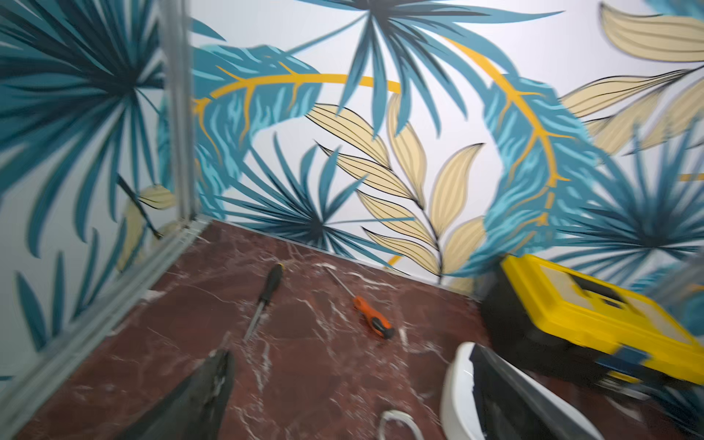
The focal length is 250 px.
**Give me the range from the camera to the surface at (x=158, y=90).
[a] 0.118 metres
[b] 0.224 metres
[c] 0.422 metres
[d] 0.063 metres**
c

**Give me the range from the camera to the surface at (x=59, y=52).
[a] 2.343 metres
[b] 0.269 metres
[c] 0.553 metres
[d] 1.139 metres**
b

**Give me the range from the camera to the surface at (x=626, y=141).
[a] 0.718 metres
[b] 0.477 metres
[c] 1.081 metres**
b

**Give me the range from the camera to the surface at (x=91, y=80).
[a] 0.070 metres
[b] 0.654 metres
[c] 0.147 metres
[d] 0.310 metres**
d

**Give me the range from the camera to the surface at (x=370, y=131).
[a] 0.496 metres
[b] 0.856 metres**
a

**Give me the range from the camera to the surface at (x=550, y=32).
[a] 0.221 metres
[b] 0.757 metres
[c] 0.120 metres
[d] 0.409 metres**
d

